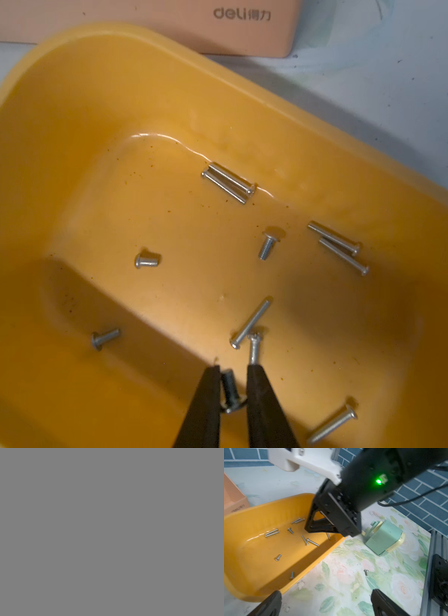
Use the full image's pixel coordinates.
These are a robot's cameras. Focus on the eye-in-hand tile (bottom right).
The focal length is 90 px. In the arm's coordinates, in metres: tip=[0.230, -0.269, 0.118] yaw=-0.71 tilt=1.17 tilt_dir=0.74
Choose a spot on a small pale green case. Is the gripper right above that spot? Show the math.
Small pale green case: at (385, 538)
Where the gripper would land: (311, 603)
Gap right in the picture ≈ 0.172 m
Gap up in the picture ≈ 0.133 m
Picture right, in the arm's axes = (cos(yaw), sin(yaw)) = (cos(-0.71), sin(-0.71)) = (0.758, -0.652)
Picture up, in the arm's axes = (-sin(yaw), cos(yaw)) = (0.652, 0.758)
Move = gap right × picture right + gap up × picture up = 0.172 × (0.758, -0.652) + 0.133 × (0.652, 0.758) = (0.217, -0.011) m
Target = tip + move = (0.230, -0.269) + (0.217, -0.011) = (0.447, -0.280) m
Distance to move = √(0.217² + (-0.011)²) = 0.217 m
Lined up (within 0.02 m)? 0.217 ≥ 0.02, so no
